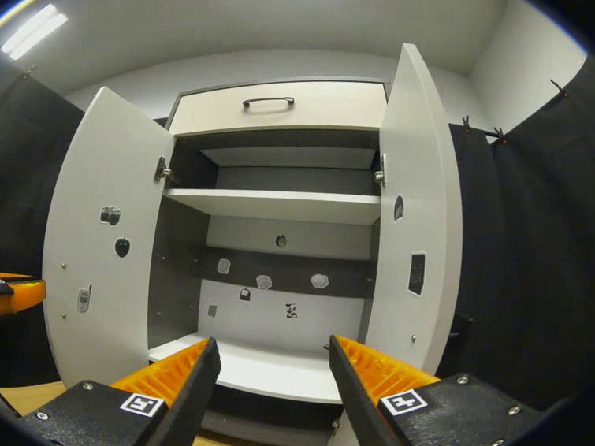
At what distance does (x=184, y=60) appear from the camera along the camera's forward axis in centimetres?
213.4

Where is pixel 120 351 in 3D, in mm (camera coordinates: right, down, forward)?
(-369, 316, 368)

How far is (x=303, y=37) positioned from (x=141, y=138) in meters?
2.48

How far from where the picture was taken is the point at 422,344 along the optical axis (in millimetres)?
160

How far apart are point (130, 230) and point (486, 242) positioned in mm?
1061

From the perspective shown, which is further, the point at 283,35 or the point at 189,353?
the point at 283,35

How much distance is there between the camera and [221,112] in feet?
1.74

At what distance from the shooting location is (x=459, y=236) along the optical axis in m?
0.16

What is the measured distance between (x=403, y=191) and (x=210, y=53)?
9.989 feet

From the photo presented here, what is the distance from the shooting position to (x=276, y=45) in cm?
203.5

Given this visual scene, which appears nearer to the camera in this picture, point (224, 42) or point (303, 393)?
point (303, 393)

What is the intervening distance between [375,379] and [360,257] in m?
0.62

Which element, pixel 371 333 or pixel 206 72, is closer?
pixel 371 333

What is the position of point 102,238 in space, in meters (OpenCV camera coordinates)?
(-0.352, 0.032, 0.356)

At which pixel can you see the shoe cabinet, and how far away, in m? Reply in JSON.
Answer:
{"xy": [279, 194], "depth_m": 0.472}

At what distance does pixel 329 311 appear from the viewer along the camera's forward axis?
68.4cm

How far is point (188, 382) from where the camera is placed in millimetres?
84

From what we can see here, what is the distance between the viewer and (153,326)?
20.67 inches
